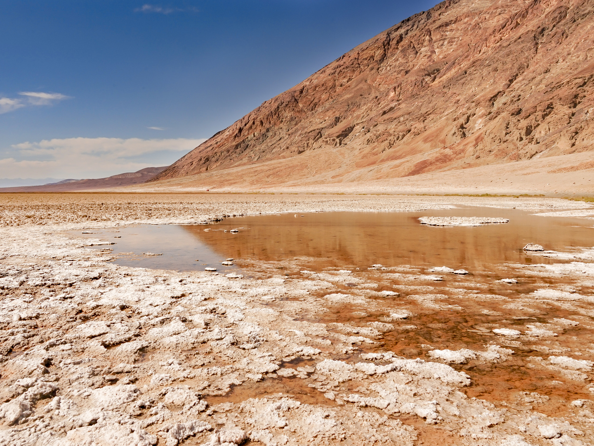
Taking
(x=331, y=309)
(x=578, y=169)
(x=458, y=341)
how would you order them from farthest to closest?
1. (x=578, y=169)
2. (x=331, y=309)
3. (x=458, y=341)

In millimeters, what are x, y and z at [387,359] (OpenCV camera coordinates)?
(783, 1181, 3376)

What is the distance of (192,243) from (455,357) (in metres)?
7.91

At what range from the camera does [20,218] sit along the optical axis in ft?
56.9

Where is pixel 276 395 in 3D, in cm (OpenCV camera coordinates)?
(-15, 125, 277)

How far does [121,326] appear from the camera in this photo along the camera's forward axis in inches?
160

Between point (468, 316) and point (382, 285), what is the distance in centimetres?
155

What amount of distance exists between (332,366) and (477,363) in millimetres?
1223

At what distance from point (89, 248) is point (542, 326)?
8984mm

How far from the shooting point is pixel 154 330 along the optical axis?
13.1 feet

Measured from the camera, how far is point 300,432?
7.77ft

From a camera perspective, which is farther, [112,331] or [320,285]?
[320,285]

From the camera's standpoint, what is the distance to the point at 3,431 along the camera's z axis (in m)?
2.28

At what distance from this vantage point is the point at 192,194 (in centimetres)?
6687

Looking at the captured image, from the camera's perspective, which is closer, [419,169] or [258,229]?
[258,229]

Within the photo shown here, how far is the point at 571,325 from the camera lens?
165 inches

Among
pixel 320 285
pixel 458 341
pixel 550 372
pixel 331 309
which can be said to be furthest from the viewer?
pixel 320 285

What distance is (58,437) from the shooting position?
2.27 m

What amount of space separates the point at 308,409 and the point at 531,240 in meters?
9.94

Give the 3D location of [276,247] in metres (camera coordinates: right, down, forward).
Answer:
(-0.51, 0.61, 9.49)

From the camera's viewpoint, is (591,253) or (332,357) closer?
(332,357)

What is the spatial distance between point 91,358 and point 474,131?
8871 centimetres

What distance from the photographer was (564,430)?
2430 mm
